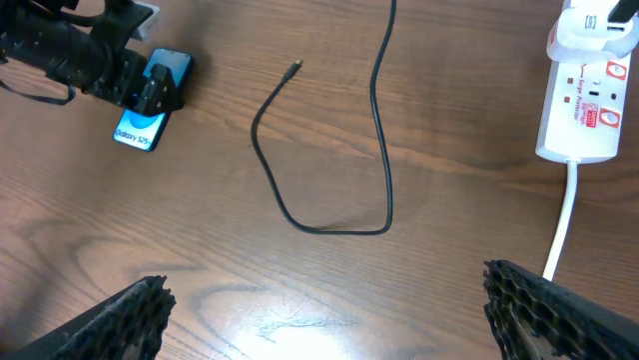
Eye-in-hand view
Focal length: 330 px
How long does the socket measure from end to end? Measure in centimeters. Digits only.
10.4
